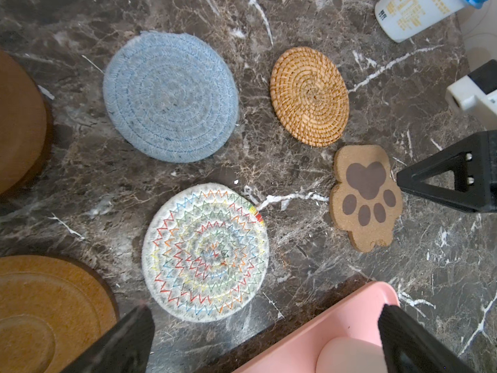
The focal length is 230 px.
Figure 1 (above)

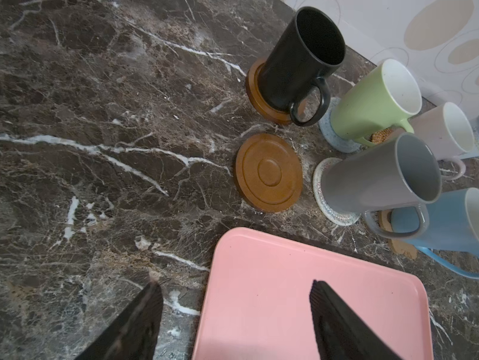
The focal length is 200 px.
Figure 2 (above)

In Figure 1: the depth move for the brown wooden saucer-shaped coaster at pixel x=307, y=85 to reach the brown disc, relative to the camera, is closer
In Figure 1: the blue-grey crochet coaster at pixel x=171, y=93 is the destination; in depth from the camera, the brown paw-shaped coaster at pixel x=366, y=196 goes closer
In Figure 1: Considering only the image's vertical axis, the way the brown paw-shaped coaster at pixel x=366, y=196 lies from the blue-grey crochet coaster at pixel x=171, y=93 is down.
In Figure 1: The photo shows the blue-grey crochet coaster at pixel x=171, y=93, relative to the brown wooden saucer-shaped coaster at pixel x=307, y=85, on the left.
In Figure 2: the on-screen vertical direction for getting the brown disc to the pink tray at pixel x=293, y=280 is down
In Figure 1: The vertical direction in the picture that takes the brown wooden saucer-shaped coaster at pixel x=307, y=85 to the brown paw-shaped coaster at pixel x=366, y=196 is down.
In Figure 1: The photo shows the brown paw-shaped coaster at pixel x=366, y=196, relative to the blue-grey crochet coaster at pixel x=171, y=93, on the right.
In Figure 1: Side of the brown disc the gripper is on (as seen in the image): right
